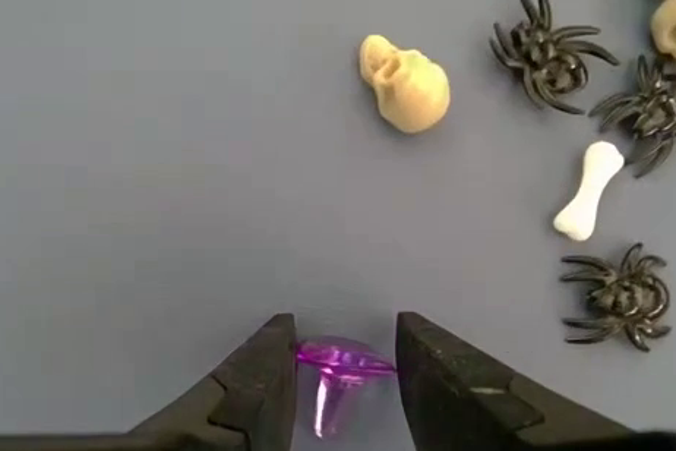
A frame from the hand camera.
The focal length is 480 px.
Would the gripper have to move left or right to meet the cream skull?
Right

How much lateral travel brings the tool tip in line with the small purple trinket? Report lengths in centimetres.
0.2cm to the left

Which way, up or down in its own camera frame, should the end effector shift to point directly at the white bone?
Up

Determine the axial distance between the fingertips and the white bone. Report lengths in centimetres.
2.1cm

